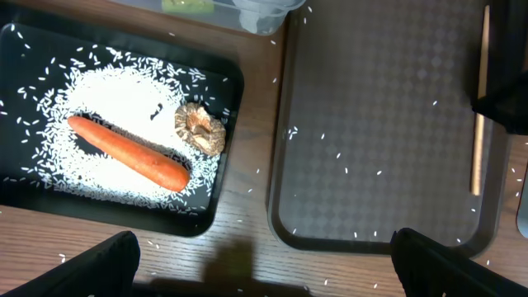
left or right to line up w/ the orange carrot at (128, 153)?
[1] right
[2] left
[2] left
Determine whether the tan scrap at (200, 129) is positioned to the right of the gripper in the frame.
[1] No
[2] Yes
[1] No
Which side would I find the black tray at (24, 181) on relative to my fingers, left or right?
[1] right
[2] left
[2] left
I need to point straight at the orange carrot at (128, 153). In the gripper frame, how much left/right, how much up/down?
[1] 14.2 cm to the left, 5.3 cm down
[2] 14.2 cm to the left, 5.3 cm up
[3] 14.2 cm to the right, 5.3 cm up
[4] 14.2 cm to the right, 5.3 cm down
[1] 14.2 cm to the left, 5.3 cm down
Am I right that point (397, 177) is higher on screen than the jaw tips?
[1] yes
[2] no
[1] yes
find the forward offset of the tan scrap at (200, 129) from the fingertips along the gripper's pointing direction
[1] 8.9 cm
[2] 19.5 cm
[2] 19.5 cm
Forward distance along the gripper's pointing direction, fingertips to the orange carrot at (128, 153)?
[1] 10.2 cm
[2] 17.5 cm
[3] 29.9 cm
[2] 17.5 cm
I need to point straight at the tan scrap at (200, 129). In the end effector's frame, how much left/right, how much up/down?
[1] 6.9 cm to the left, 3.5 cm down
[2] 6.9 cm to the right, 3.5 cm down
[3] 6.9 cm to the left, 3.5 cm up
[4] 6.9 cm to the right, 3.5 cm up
[1] 6.9 cm to the left, 3.5 cm down
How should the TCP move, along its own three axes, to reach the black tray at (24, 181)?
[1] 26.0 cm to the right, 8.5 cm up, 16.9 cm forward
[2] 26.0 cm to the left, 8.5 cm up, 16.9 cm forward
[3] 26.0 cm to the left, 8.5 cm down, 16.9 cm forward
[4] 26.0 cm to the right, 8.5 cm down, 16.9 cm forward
[3] 26.0 cm to the left, 8.5 cm down, 16.9 cm forward
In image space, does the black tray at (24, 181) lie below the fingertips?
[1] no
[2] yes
[1] no
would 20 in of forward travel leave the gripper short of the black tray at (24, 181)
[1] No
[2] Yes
[1] No
